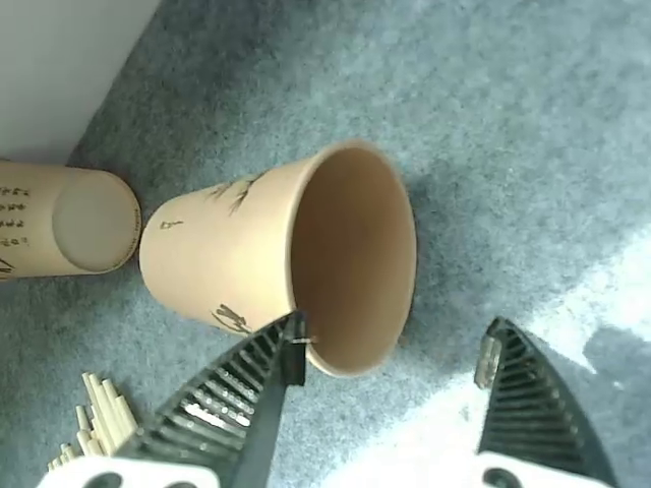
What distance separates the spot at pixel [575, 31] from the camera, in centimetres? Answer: Around 15.1 centimetres.
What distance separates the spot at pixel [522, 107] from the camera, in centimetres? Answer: Estimated at 16.0 centimetres.
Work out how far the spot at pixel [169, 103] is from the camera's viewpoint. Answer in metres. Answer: 0.245 metres.
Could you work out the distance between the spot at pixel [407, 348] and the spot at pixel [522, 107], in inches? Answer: It's about 3.9 inches.
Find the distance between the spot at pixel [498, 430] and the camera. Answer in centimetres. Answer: That's 8.9 centimetres.
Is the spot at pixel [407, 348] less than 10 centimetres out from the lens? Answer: No
